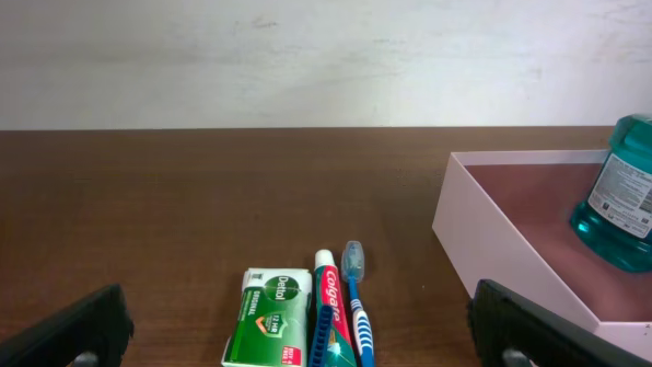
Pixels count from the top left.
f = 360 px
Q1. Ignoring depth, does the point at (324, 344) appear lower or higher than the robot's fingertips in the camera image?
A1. The point at (324, 344) is lower in the camera image.

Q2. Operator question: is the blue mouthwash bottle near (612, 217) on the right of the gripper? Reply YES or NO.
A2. YES

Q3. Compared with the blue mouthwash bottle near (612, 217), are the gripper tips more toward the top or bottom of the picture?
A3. The gripper tips are closer to the bottom edge than the blue mouthwash bottle near (612, 217).

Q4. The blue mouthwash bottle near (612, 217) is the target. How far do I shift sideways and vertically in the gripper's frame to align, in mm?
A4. To line the gripper up with the blue mouthwash bottle near (612, 217) in its own frame, it should move 289 millimeters right and 108 millimeters down.

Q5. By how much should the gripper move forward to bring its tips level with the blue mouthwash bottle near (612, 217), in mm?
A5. Along the gripper's pointing direction, the blue mouthwash bottle near (612, 217) lies ahead of the fingertips by 207 millimeters.

